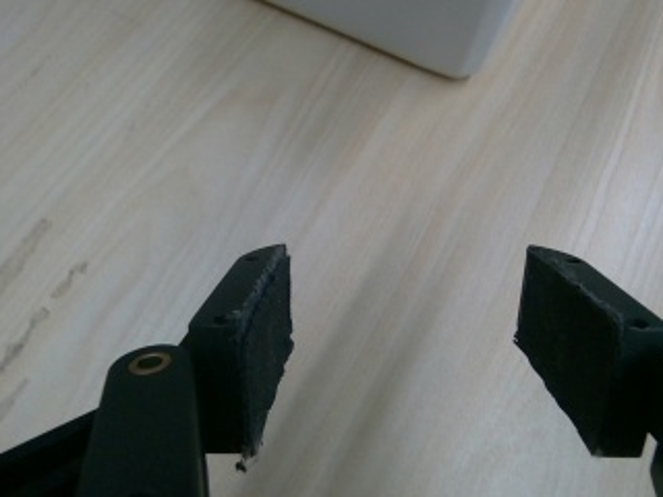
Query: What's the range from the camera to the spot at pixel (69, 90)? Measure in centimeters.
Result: Approximately 22.3 cm.
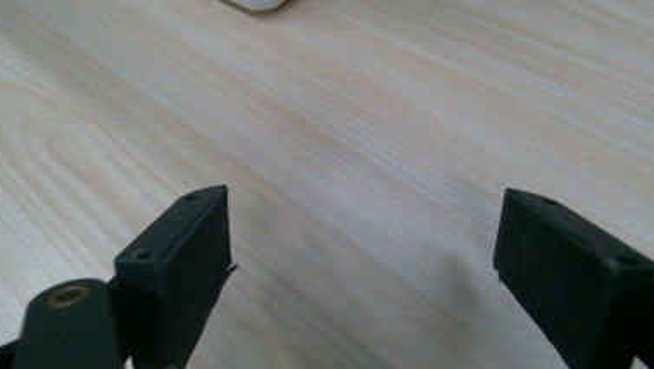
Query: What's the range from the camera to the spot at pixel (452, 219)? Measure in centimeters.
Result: Approximately 12.7 cm.
